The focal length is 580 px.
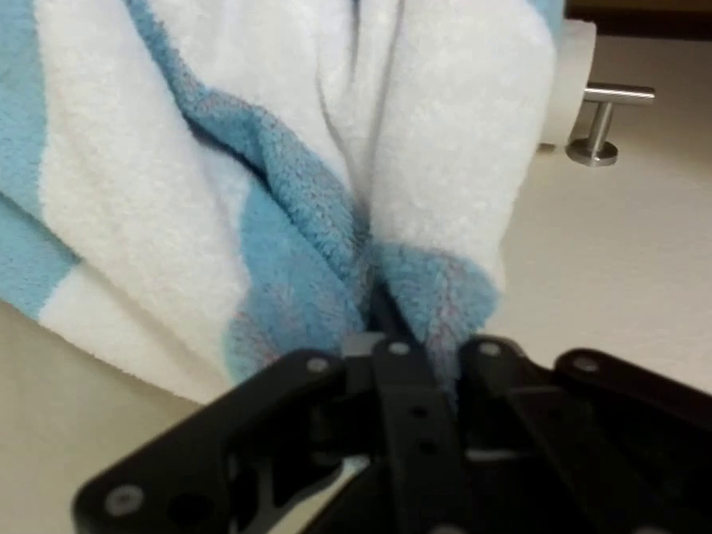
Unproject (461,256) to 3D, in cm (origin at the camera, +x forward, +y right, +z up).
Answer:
(14.5, 2.5, 0.3)

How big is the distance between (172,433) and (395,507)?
42 mm

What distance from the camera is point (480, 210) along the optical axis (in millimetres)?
146

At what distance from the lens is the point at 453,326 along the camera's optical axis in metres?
0.143

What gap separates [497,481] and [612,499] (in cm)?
1.8

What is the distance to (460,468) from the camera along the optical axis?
8.8 centimetres

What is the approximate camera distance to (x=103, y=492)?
3.30 inches

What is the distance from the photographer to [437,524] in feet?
0.240

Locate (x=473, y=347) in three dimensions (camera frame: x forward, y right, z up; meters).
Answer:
(0.138, 0.027, -0.019)

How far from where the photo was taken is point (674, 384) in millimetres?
120

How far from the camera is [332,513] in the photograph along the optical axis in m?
0.086

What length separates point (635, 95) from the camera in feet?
2.014

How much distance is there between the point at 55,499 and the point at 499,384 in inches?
13.82

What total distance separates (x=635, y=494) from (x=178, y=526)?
0.208ft

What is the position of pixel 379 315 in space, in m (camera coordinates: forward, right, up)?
(0.152, 0.006, -0.012)

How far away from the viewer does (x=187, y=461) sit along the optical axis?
0.300 ft
